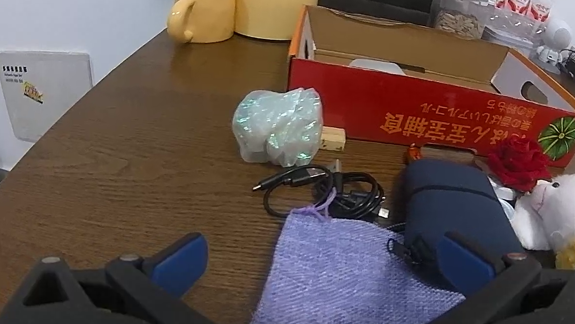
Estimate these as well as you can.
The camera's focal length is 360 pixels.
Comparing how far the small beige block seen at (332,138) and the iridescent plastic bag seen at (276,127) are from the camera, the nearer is the iridescent plastic bag.
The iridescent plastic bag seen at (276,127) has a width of 6.6 cm.
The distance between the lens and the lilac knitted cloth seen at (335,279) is 17.4 cm.
